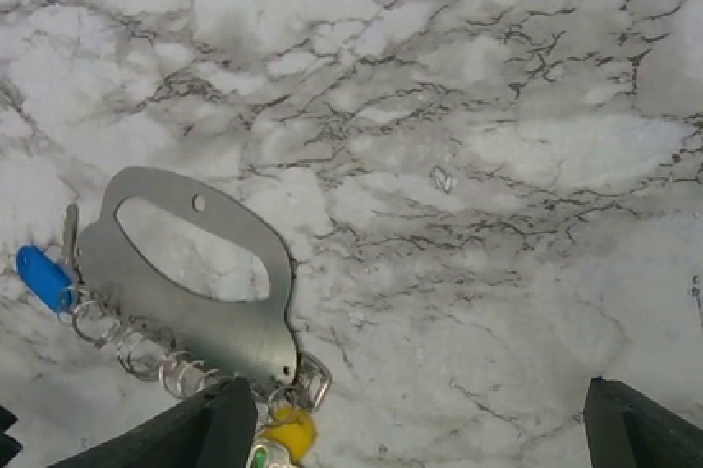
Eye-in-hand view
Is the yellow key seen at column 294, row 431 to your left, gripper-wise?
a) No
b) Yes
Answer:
b
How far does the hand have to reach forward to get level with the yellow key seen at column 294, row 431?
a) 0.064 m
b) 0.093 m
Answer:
a
